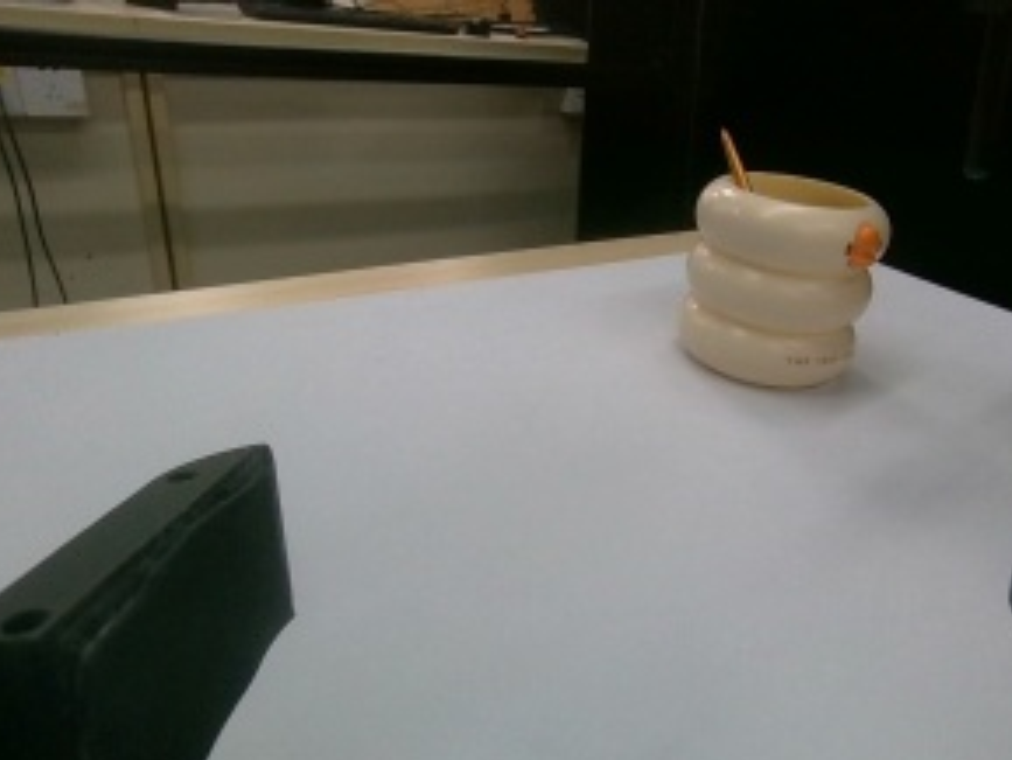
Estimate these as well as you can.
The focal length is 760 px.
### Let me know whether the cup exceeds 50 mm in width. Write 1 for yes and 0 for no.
1

